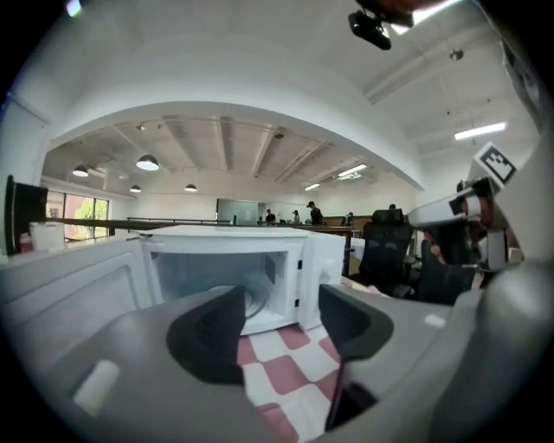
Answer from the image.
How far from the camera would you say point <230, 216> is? 652 cm.
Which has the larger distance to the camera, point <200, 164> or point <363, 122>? Point <200, 164>.
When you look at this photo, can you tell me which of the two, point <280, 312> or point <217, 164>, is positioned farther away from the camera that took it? Point <217, 164>.
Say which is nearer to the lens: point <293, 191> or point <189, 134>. Point <189, 134>.
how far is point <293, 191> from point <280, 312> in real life 723 cm.
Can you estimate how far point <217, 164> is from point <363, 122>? 602 cm.
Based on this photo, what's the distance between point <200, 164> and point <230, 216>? 299 cm.
